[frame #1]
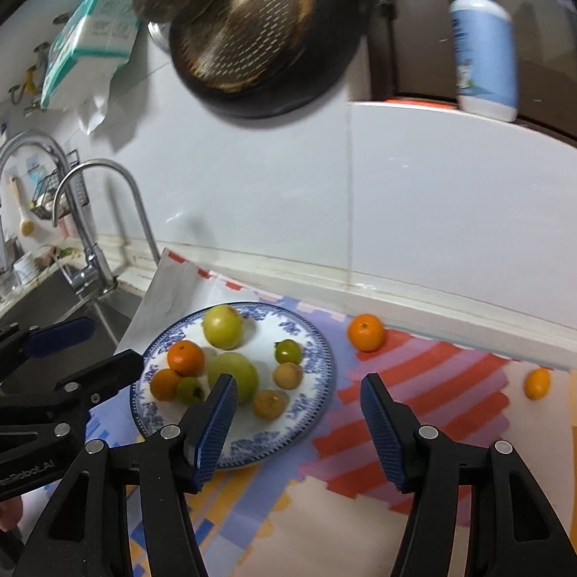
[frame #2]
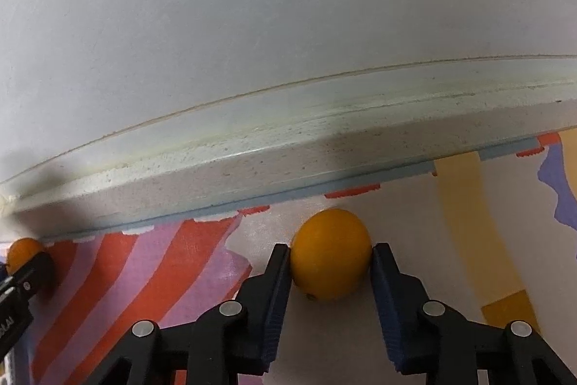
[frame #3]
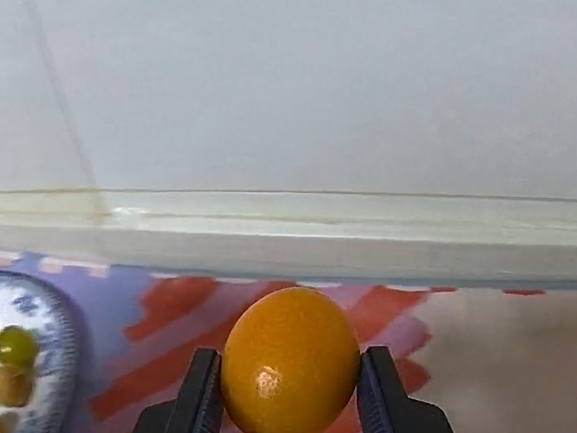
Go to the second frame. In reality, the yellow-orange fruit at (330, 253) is 0.03 m wide.
